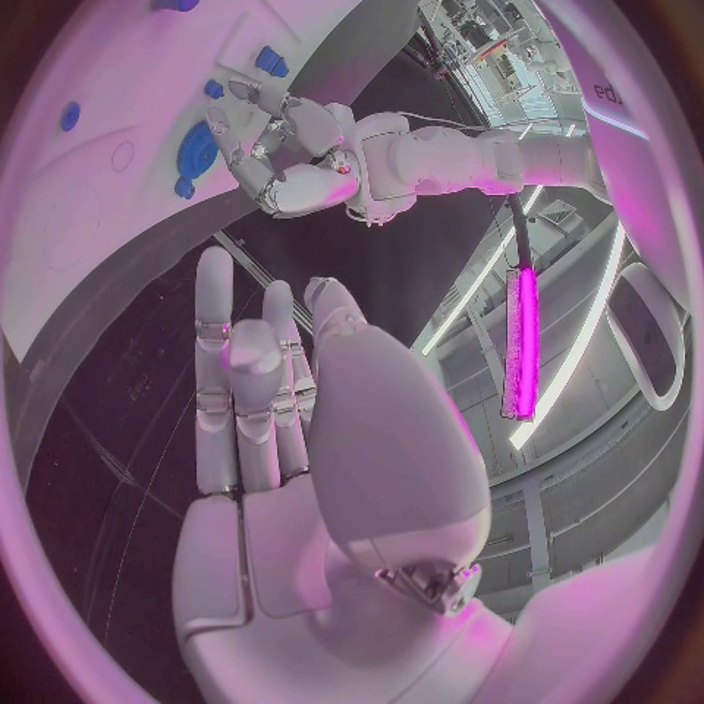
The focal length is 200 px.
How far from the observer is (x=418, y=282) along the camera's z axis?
1.308 m

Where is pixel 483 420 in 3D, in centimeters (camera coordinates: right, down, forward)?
(193.6, 77.7, 234.2)

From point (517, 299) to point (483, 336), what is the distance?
2.175 m

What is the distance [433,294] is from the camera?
136.2cm

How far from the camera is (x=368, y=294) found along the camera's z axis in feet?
4.300

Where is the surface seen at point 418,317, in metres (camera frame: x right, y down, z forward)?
(0.554, -0.207, 1.443)

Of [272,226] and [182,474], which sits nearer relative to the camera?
[182,474]

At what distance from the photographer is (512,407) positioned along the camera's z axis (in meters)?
0.424

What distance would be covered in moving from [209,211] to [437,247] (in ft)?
4.350

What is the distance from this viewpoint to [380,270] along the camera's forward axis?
124.4cm

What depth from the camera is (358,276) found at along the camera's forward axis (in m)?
1.246

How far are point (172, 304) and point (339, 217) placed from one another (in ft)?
3.102

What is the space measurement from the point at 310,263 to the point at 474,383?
8.846 ft

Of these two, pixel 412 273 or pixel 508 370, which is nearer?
pixel 508 370

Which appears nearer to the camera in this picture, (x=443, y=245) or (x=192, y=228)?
(x=192, y=228)

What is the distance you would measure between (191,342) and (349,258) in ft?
3.103

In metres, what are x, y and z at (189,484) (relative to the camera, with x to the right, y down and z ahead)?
(-0.572, 0.392, 0.529)

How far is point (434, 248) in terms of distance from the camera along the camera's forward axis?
1.203 metres

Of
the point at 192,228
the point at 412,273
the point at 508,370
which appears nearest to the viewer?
the point at 192,228

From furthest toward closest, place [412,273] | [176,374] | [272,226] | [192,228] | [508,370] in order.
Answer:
1. [412,273]
2. [272,226]
3. [176,374]
4. [508,370]
5. [192,228]

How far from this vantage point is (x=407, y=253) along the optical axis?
1204 mm

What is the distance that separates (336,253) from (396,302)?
0.509 m

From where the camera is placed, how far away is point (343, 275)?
1.229 meters
